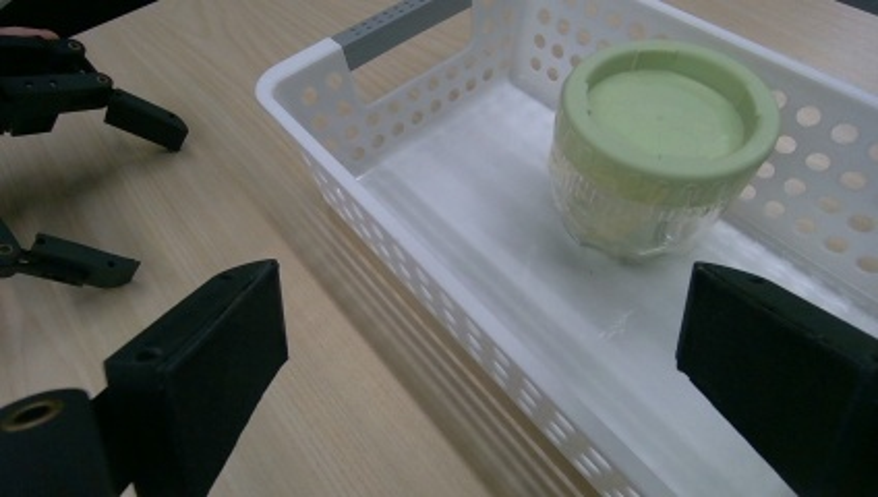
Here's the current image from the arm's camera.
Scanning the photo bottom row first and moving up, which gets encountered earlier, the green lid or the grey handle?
the green lid
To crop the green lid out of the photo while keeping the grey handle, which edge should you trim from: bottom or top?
bottom
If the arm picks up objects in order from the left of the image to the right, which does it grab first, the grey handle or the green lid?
the grey handle
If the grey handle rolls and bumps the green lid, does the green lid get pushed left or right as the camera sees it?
right
